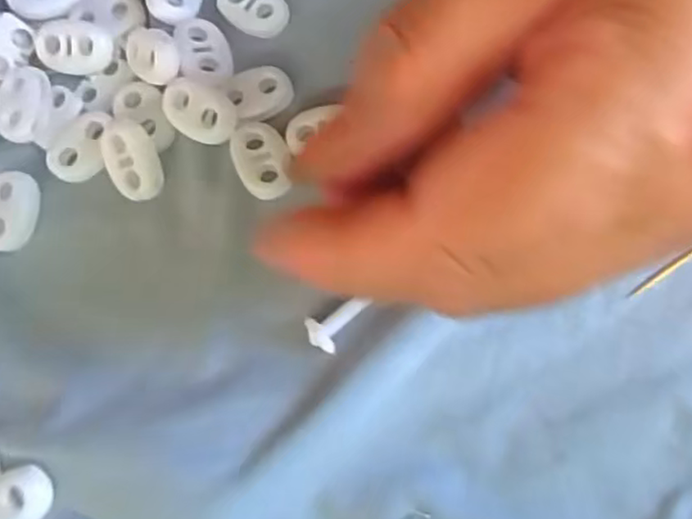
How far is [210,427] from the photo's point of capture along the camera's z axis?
6.34 inches

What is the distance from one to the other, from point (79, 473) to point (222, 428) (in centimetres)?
3.8

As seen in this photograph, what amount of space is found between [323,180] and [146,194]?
0.085 metres

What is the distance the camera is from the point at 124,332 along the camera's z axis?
0.176 meters

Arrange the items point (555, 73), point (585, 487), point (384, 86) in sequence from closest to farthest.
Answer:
point (555, 73) → point (384, 86) → point (585, 487)

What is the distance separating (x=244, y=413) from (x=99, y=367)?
0.140 ft

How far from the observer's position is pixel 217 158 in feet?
0.589

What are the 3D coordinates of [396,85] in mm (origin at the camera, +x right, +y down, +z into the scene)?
(9, -29, 101)

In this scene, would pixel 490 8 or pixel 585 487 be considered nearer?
pixel 490 8

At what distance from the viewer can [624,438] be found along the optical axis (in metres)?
0.149

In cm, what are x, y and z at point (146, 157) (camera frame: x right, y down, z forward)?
(-5.3, -2.8, 17.7)

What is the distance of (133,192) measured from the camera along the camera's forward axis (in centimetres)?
18.0

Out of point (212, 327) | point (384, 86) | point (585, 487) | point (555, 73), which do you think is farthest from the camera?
point (212, 327)

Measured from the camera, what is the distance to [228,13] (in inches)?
7.38

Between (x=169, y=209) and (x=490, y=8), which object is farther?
(x=169, y=209)

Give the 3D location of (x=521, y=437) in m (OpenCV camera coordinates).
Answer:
(0.044, 0.045, 0.154)

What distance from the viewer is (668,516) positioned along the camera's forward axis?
14.4cm

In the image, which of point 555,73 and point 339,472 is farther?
point 339,472

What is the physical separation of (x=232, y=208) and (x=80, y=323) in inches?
2.01

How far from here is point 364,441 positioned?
15.7cm

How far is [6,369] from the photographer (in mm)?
179

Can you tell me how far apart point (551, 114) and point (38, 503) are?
15.3cm

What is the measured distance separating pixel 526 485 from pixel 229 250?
9.9 centimetres
